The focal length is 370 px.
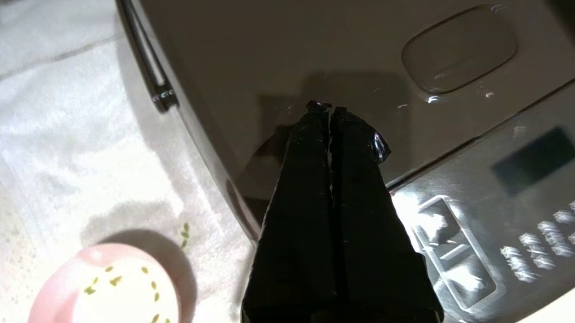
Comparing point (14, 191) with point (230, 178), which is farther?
point (14, 191)

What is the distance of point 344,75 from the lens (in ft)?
0.665

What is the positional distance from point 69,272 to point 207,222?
4.81 inches

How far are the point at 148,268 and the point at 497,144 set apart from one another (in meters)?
0.297

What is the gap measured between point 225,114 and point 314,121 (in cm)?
6.5

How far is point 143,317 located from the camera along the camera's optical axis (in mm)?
332

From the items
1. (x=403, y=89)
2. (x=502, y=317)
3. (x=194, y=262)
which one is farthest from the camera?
(x=194, y=262)

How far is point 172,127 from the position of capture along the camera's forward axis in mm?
384

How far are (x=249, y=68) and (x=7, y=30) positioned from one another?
0.344 metres

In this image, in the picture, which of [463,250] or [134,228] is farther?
[134,228]

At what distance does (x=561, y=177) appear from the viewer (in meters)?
0.183

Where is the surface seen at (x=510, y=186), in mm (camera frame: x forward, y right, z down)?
(181, 111, 12)

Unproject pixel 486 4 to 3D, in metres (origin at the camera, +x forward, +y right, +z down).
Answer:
(0.206, 0.114, -0.090)

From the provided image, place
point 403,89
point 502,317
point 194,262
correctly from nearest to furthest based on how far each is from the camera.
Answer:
1. point 502,317
2. point 403,89
3. point 194,262

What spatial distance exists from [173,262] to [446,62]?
0.287 metres

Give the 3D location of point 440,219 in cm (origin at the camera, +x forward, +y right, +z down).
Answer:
(17.5, 7.3, 2.8)

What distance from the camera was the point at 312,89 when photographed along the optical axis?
0.200 m

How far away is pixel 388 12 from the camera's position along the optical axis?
0.689ft

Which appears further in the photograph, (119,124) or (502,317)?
(119,124)

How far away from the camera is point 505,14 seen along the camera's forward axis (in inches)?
8.06

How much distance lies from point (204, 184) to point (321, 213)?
28.8cm

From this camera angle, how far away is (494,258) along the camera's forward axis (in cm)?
17.2

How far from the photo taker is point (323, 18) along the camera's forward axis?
0.688 feet
